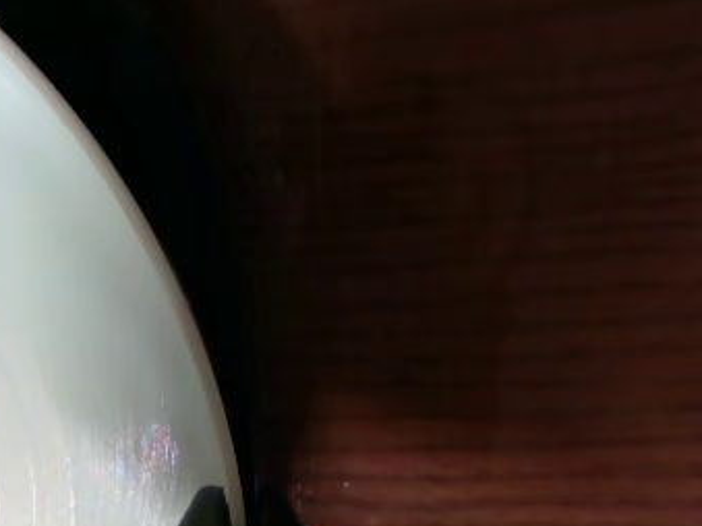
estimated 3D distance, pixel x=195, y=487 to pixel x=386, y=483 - 3.5 centimeters
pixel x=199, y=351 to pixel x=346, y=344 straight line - 2.6 centimeters
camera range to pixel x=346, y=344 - 11.7 centimeters
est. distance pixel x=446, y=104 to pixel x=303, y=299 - 3.9 centimeters
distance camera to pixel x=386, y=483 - 12.0 centimeters
